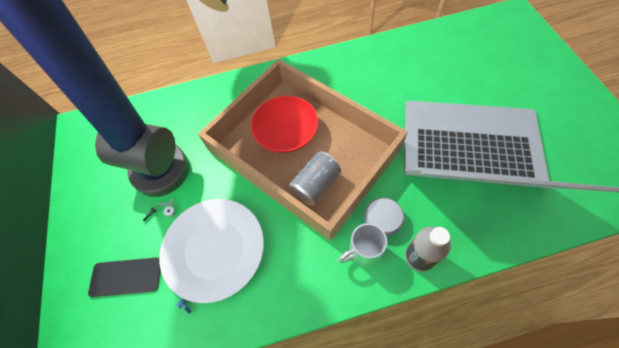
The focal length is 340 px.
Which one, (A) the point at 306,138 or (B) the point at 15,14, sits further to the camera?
(A) the point at 306,138

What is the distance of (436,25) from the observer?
40.78 inches

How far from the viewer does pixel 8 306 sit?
65.3 centimetres

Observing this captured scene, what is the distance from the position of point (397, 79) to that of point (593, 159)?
0.508 meters

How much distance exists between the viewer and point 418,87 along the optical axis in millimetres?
932

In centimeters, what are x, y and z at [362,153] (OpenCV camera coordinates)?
(13.2, -5.2, 84.6)

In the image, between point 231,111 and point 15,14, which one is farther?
point 231,111

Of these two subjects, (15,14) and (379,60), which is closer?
(15,14)

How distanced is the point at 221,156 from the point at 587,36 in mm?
2415

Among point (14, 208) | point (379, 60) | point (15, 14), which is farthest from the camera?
point (379, 60)

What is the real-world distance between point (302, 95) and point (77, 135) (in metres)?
0.629

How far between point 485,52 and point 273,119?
64.3cm

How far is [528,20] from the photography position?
1.021 m

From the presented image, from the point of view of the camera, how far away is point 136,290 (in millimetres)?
723

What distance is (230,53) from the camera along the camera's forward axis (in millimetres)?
2121

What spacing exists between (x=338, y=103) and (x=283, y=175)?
23.2cm

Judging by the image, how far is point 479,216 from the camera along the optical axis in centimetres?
75.7

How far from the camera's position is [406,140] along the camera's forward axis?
84.4 cm

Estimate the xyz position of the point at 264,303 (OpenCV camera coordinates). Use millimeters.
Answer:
(-93, 268, 703)

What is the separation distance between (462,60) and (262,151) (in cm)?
63.0

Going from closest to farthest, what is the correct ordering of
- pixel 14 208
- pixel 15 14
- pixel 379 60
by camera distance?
1. pixel 15 14
2. pixel 14 208
3. pixel 379 60

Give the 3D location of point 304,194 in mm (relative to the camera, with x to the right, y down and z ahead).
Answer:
(-12, 45, 738)

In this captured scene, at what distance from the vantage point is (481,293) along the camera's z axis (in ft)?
4.738
